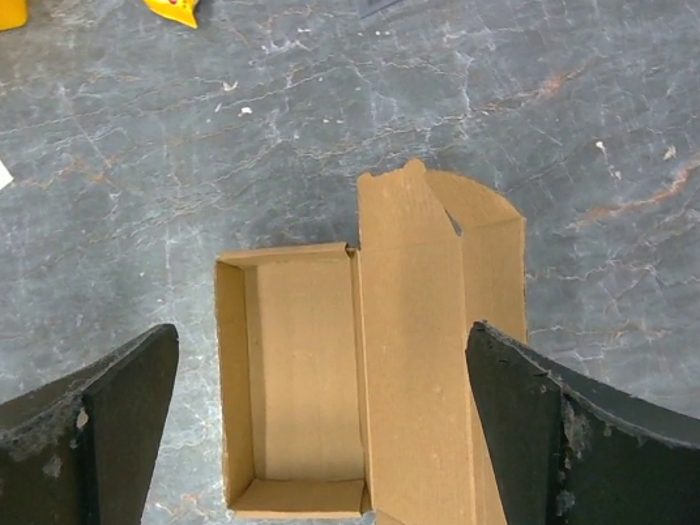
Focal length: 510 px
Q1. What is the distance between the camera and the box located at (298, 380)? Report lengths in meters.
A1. approx. 0.391 meters

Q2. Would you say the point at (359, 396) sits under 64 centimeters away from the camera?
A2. yes

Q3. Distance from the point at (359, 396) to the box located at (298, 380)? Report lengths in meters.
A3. approx. 0.049 meters

